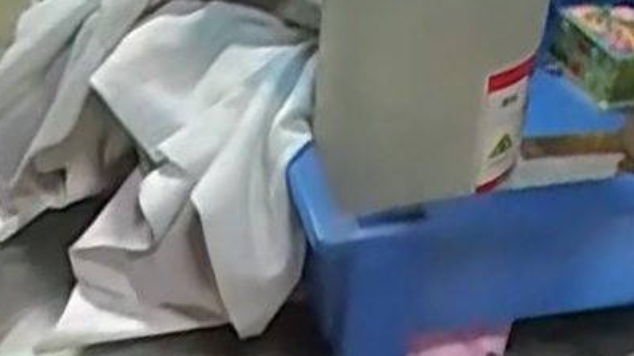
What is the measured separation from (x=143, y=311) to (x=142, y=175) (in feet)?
0.183

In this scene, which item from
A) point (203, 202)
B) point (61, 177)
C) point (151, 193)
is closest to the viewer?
point (203, 202)

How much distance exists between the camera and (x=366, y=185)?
15.35 inches

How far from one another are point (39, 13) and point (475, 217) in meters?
0.199

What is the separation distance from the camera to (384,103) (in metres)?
0.371

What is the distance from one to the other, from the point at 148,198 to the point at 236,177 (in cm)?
4.7

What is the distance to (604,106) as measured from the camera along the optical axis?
1.725 feet

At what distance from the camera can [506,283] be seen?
0.383m

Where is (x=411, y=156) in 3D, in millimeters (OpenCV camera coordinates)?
(33, -8, 393)

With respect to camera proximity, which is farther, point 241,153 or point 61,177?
point 61,177

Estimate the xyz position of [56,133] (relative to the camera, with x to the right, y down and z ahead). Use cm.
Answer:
(-10.2, -1.7, 43.5)

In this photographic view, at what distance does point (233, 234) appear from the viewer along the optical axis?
0.361 metres

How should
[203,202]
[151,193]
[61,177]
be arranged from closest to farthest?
1. [203,202]
2. [151,193]
3. [61,177]

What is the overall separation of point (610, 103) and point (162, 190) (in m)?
0.233

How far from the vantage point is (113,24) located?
1.330 ft

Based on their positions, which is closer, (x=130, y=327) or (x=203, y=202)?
(x=203, y=202)

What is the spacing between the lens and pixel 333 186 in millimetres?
386

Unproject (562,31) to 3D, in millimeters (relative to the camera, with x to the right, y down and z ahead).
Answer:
(115, -69, 536)

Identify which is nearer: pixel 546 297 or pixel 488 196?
pixel 488 196

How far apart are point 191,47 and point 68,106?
54 mm

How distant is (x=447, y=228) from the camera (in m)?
0.354

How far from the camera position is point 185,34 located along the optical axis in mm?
411

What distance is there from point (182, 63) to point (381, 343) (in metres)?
0.125
